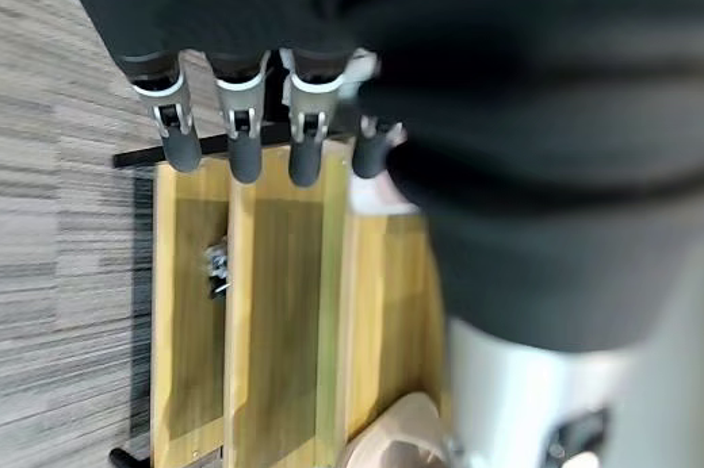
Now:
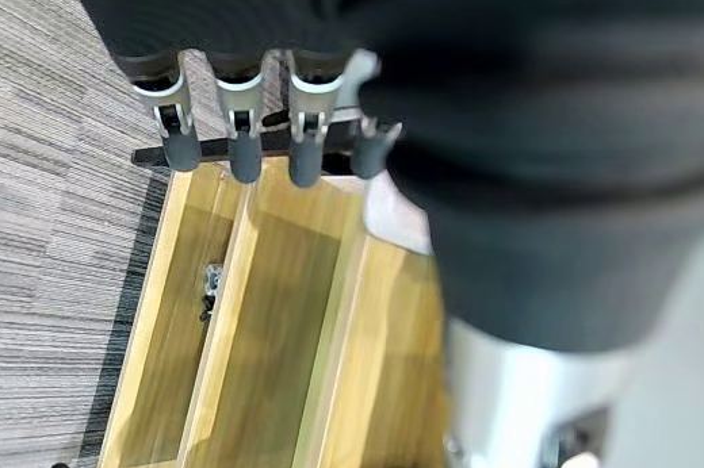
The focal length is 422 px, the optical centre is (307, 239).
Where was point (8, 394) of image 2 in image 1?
[58, 403]
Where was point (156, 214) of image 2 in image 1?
[147, 210]
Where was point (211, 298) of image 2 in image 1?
[216, 278]
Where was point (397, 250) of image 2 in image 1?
[380, 217]
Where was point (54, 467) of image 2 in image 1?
[112, 453]
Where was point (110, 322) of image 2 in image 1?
[129, 319]
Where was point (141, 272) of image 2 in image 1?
[146, 267]
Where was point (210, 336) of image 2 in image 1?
[229, 318]
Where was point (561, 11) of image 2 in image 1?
on the gripper
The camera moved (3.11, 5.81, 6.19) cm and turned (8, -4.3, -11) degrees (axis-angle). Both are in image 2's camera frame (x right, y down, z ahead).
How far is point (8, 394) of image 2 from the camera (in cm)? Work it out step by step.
Same point in image 1: (58, 403)
Lens distortion: small
With the camera's turn undone = (58, 403) rotated by (-8, 4.3, 11) degrees = (54, 416)
Disparity in x = 54 - 8 = 46 px
Pixels from centre = 54 - 307 = -253 px
Depth = (focal length · move right - pixels from centre · move ahead) / disparity = (422 · 3.11 - (-253) · 6.19) / 46 = (1312.42 - (-1566.07)) / 46 = 2878.49 / 46 = 62.6 cm
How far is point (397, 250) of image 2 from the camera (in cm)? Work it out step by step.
Same point in image 1: (380, 217)
Lens distortion: small
With the camera's turn undone = (380, 217) rotated by (-8, 4.3, 11) degrees = (411, 294)
Disparity in y = 294 - 250 = 44 px
Pixels from centre = 294 - 239 = 55 px
Depth = (focal length · move down - pixels from centre · move ahead) / disparity = (422 · 5.81 - 55 · 6.19) / 44 = (2451.82 - 340.45) / 44 = 2111.37 / 44 = 48.0 cm
